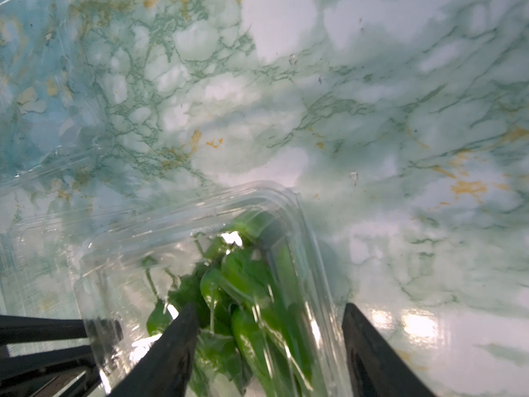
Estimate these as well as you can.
> what move, relative to the hand itself, reaches the empty container at <0, 89>
In mm, please.
276 mm left, 63 mm up, 194 mm forward
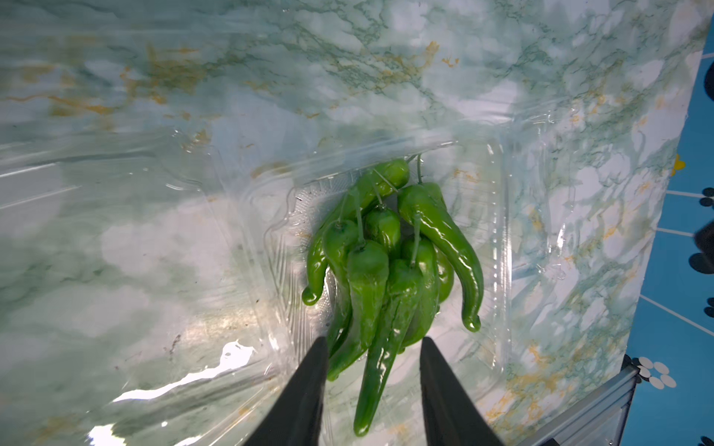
> what move, relative to the hand itself, reaches the peppers at <383, 270>
In mm, please.
8 mm right, 2 mm up, 43 mm forward
